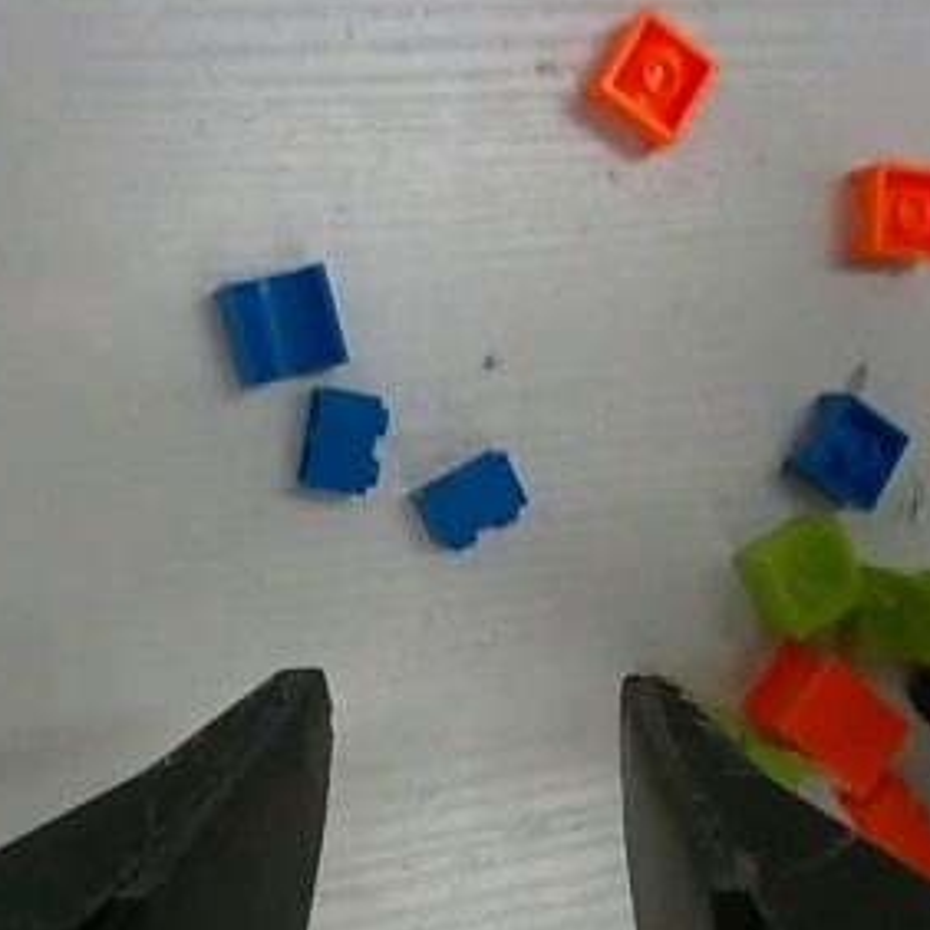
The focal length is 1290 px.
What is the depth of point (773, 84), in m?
0.224
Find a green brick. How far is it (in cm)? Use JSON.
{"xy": [803, 572], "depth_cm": 22.6}
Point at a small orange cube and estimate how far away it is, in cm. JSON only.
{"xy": [654, 77], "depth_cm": 21.0}
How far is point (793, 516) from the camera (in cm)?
23.5
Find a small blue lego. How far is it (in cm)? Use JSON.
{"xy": [852, 450], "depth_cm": 23.0}
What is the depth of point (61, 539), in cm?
19.3
